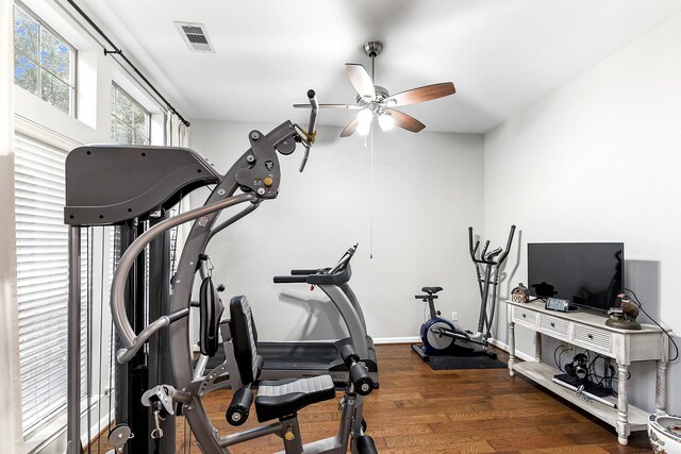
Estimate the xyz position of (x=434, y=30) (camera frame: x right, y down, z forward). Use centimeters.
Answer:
(66, -137, 228)

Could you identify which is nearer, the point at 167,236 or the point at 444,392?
the point at 167,236

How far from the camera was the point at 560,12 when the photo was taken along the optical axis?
83.1 inches

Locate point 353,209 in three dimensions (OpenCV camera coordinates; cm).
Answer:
(17, -22, 421)

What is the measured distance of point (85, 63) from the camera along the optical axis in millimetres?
2182

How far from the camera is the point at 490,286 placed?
165 inches

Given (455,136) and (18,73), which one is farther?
(455,136)

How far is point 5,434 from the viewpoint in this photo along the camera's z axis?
125 cm

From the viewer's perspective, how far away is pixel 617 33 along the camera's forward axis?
235 cm

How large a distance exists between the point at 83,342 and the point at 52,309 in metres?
0.37

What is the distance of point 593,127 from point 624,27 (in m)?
0.78

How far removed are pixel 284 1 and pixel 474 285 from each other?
3.82 metres

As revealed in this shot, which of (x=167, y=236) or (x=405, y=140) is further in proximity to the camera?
(x=405, y=140)

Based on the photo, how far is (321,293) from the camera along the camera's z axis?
4051 mm

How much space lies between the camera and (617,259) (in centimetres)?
240

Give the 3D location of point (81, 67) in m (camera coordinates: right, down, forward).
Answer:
(-1.73, -1.06, 2.18)

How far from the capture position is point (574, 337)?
247 centimetres

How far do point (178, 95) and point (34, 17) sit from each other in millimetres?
1468

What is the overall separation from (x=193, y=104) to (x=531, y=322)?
401cm

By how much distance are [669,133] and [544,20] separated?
3.77ft

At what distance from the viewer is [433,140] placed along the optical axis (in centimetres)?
437

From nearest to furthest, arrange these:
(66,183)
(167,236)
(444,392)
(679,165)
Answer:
(66,183), (167,236), (679,165), (444,392)

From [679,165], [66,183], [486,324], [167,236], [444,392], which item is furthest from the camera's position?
[486,324]
